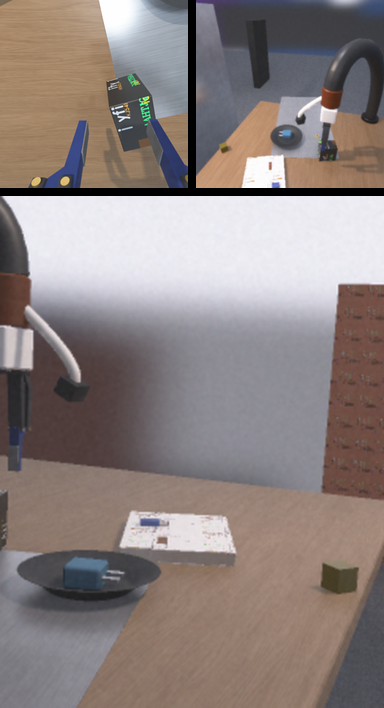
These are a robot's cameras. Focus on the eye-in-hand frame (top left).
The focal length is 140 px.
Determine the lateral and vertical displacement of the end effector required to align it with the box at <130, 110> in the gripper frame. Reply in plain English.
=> To face the box at <130, 110> head-on, the hand should translate 15 millimetres to the right and 1 millimetre up.
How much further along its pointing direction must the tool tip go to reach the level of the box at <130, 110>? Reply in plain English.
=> The forward offset of the box at <130, 110> from the gripper's fingertips along the approach axis is 23 millimetres.
